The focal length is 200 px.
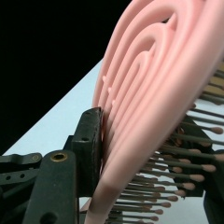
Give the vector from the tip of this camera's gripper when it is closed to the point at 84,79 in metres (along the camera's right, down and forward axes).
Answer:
(-0.088, -0.098, 0.468)

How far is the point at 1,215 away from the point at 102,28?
1463mm

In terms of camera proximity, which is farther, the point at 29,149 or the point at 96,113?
the point at 29,149

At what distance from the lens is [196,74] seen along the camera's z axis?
0.148ft

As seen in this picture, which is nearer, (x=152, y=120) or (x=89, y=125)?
(x=152, y=120)

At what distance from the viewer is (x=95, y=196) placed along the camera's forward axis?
0.067 meters

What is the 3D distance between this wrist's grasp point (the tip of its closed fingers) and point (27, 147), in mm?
423

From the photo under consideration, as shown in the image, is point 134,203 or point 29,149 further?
point 29,149

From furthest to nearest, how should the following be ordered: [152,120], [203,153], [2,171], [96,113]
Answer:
[2,171]
[96,113]
[203,153]
[152,120]

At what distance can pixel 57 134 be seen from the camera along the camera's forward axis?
0.435 metres

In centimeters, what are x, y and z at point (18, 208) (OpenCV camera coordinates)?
(-2.8, 2.9, 6.1)

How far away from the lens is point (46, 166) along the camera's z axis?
65 millimetres

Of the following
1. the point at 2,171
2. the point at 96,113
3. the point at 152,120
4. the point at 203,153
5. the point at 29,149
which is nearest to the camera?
the point at 152,120

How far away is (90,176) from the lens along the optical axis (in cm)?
7.4

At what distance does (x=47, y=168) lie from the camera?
0.064 meters

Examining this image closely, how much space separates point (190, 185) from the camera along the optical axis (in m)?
0.076

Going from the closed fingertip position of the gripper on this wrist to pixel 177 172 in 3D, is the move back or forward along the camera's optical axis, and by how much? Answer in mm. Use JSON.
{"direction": "back", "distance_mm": 36}

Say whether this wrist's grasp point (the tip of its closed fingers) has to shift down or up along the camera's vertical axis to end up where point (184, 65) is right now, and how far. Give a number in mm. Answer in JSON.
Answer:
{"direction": "up", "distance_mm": 17}

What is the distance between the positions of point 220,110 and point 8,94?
1.139m

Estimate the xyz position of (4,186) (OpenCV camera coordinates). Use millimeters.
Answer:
(-76, 53, 143)

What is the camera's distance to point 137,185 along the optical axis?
0.082m

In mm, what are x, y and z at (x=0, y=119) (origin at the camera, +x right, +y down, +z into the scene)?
(-621, 39, 1134)

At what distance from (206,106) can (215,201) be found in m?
0.214

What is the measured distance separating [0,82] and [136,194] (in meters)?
1.195

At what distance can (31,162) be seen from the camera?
0.515 ft
